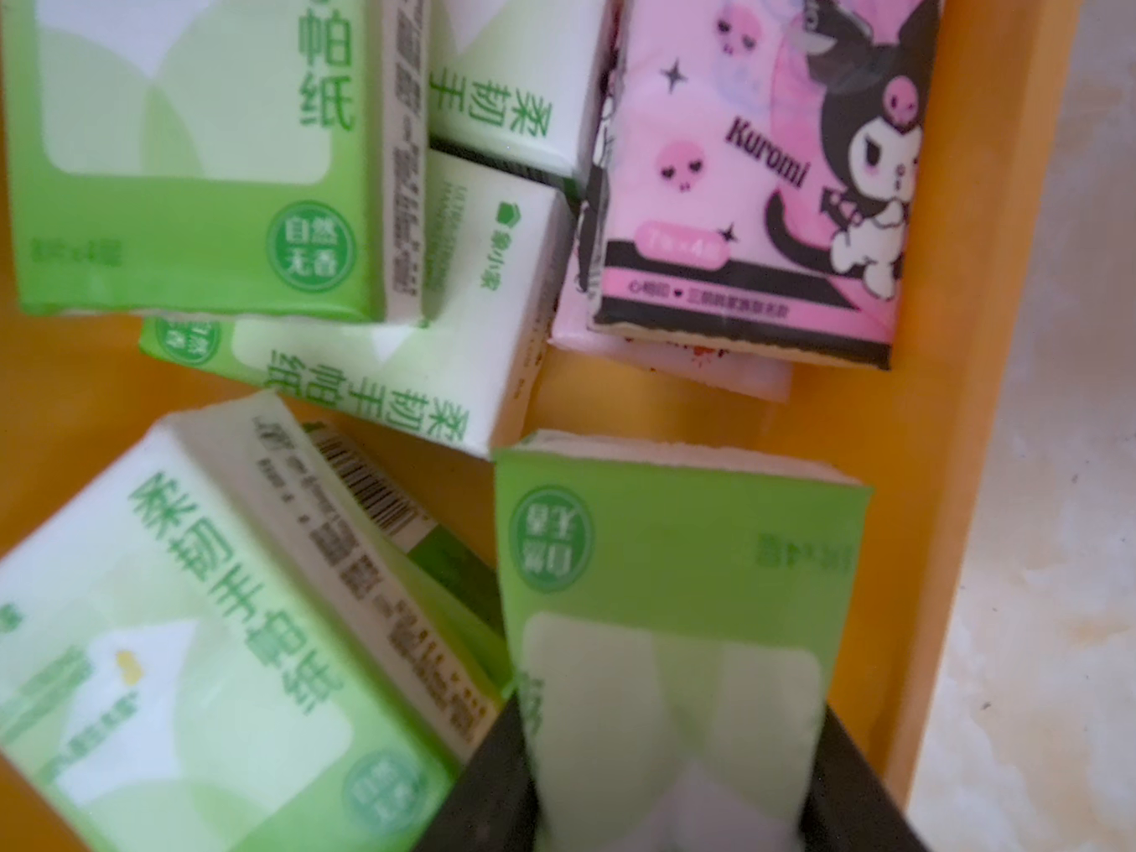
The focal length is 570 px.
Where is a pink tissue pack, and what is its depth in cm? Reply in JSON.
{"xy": [781, 16], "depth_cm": 9.0}
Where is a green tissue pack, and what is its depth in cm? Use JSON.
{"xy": [245, 743], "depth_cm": 8.5}
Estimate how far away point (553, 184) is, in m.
0.120
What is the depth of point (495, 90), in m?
0.112
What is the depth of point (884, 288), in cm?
9.7
